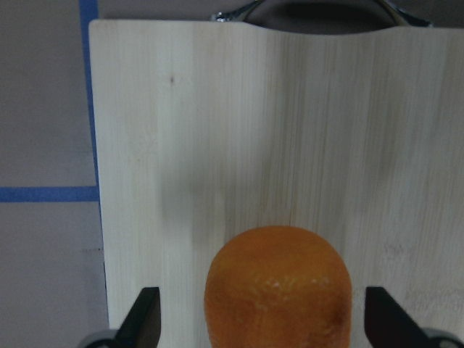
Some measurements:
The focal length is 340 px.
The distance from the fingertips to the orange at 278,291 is 2 centimeters.
